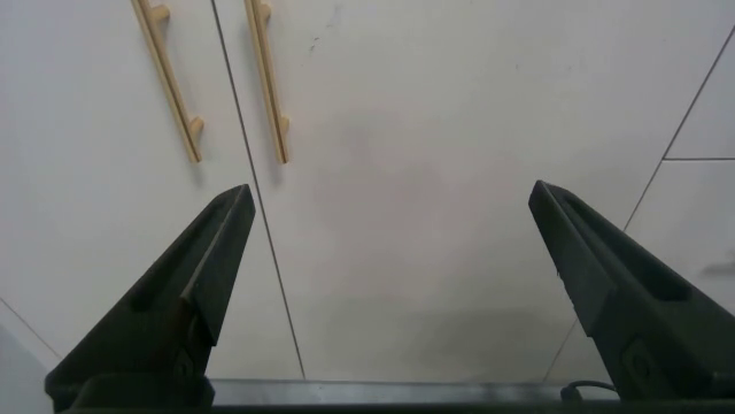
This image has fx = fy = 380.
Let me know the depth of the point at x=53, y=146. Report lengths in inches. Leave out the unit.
13.6
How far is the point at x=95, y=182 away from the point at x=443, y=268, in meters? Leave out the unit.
0.393
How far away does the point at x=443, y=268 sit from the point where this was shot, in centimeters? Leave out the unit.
45.4
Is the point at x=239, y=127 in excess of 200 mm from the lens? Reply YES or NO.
YES
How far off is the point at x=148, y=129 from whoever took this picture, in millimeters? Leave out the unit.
333
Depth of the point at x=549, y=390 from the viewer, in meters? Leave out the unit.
0.671
